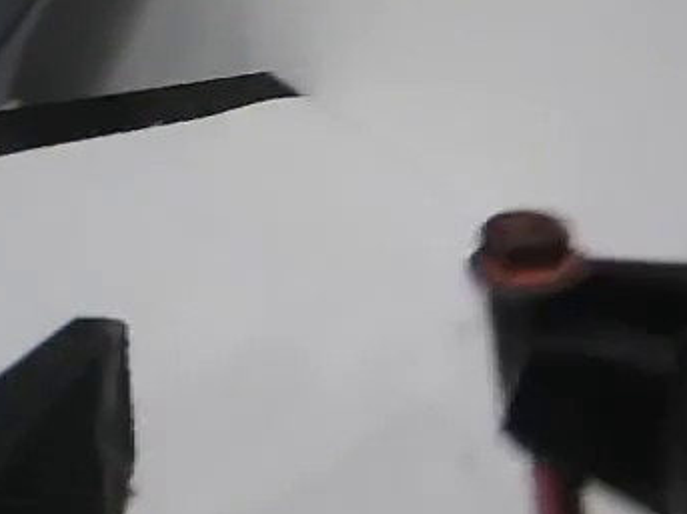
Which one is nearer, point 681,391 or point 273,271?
point 681,391

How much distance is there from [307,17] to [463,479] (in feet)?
1.414

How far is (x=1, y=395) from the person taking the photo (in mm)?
98

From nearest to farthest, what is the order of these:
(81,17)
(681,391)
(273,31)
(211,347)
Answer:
(681,391), (211,347), (273,31), (81,17)

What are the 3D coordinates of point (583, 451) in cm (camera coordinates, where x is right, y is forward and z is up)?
(3.6, 15.2, -2.9)

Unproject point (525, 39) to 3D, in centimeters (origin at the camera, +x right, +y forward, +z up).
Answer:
(12.6, 66.9, 15.1)

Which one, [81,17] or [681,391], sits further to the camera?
[81,17]

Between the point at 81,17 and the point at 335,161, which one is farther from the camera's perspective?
the point at 81,17

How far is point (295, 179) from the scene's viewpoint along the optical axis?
2.312 feet

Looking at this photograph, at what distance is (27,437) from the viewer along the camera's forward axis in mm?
93

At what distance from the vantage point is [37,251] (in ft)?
1.830

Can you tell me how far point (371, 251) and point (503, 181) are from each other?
0.129 meters

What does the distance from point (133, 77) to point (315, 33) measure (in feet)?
0.823

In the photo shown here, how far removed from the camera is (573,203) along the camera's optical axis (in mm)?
687

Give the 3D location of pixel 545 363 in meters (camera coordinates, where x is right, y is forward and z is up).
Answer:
(0.031, 0.151, -0.016)

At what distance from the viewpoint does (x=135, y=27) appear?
3.100 feet

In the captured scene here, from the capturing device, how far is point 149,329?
0.532m

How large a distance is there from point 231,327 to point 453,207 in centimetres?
24.9

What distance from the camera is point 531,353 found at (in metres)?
0.154

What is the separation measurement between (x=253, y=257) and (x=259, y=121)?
18.2 cm

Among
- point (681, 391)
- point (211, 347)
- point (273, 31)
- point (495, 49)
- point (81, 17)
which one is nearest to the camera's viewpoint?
point (681, 391)

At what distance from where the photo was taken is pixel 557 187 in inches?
27.23

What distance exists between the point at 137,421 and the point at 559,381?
1.169 feet
